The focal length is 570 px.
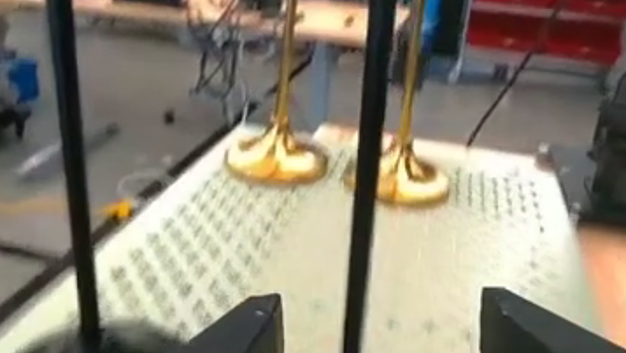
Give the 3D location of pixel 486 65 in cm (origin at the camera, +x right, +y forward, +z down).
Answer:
(130.5, 427.9, -82.5)

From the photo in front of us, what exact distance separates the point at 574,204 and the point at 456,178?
34.6 cm

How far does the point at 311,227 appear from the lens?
297mm

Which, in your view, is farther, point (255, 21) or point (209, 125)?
point (209, 125)

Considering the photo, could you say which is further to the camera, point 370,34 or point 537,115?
point 537,115

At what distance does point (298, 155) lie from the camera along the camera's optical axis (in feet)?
1.17

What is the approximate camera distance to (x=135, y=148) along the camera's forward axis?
2844 millimetres

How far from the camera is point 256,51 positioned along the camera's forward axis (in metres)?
3.63

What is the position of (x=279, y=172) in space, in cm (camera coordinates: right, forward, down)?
(-2.0, 34.2, -0.2)

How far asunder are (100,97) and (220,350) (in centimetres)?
363.3

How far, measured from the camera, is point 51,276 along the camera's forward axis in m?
1.87

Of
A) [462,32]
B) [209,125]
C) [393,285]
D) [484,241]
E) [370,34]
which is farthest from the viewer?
[462,32]

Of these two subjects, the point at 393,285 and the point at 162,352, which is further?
the point at 393,285

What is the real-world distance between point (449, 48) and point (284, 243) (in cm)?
425.3

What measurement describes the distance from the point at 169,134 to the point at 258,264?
9.432 feet

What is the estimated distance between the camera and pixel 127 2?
205.5 centimetres

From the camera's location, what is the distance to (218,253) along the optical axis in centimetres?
26.7

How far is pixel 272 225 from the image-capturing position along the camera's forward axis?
0.29m

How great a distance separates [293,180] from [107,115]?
3.12 m

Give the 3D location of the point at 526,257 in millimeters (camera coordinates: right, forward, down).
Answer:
(108, 281, 41)

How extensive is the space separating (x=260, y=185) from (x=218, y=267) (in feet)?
0.29

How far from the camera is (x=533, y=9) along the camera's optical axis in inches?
160.51

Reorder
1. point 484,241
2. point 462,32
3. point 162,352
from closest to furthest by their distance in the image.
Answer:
point 162,352 < point 484,241 < point 462,32
